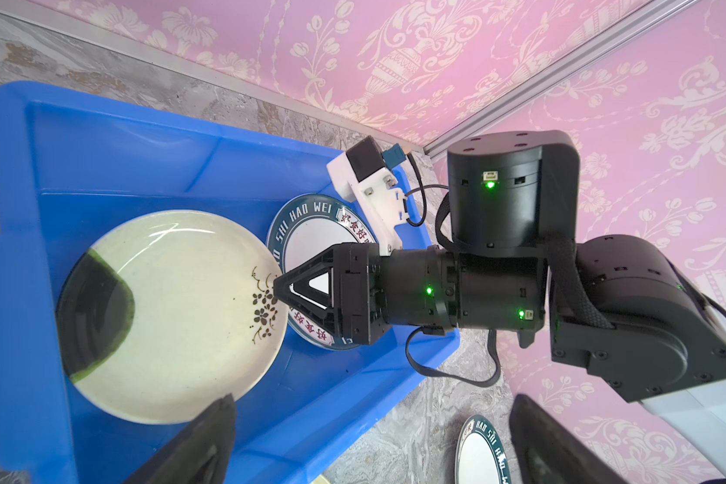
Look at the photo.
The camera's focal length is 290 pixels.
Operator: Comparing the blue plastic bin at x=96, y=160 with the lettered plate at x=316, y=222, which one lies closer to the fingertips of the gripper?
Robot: The blue plastic bin.
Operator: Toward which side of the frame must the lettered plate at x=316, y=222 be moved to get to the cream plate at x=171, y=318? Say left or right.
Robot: Left.
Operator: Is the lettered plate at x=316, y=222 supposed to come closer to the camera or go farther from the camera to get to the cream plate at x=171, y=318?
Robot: Closer.
